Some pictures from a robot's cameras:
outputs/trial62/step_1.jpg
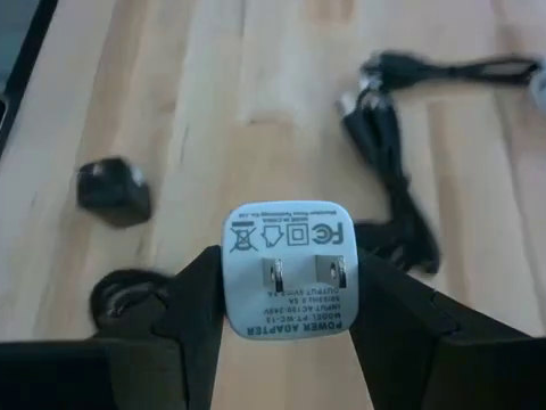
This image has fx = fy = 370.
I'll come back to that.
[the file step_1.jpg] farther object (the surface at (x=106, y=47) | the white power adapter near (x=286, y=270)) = the surface at (x=106, y=47)
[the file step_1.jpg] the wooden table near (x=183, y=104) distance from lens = 27.6 cm
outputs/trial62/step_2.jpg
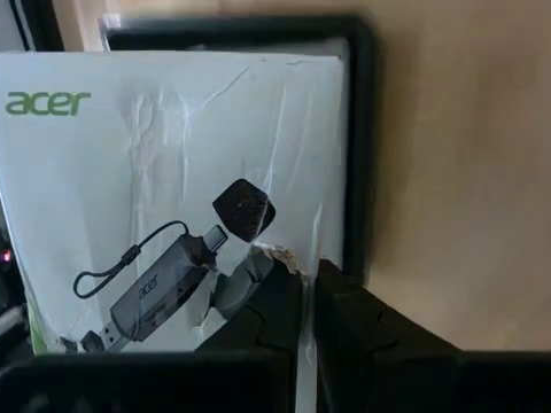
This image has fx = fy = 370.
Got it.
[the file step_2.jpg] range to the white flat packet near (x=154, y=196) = 11.3 cm
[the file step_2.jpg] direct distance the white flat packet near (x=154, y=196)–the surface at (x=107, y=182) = 1.6 cm
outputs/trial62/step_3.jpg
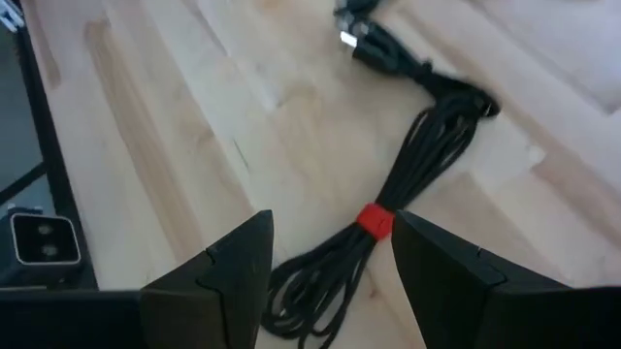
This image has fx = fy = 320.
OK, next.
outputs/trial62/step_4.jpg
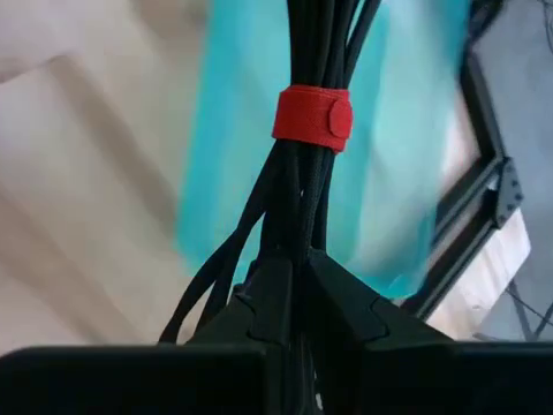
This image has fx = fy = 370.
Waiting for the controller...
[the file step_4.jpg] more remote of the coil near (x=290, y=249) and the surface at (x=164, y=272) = the surface at (x=164, y=272)
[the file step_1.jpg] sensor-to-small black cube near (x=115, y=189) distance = 21.1 cm
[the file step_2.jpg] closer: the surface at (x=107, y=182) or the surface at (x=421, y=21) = the surface at (x=107, y=182)
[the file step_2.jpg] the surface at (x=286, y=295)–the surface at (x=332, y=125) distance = 4.9 cm
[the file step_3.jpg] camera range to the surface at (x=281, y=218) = 22.4 cm
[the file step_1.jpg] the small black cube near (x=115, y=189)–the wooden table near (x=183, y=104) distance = 9.7 cm
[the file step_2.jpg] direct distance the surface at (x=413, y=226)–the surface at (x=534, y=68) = 9.9 cm
